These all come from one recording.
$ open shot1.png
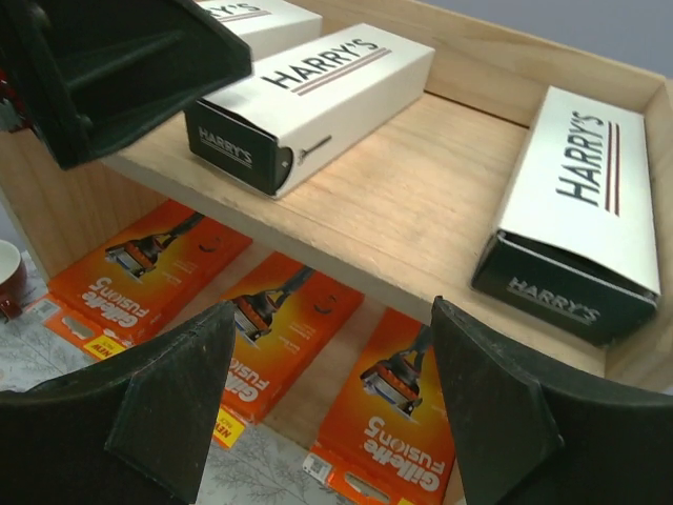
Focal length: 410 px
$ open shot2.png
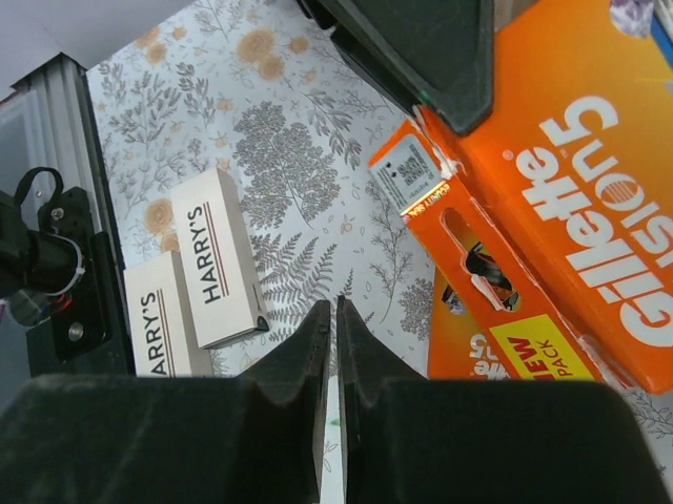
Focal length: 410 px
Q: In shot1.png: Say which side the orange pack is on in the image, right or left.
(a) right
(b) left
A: (b) left
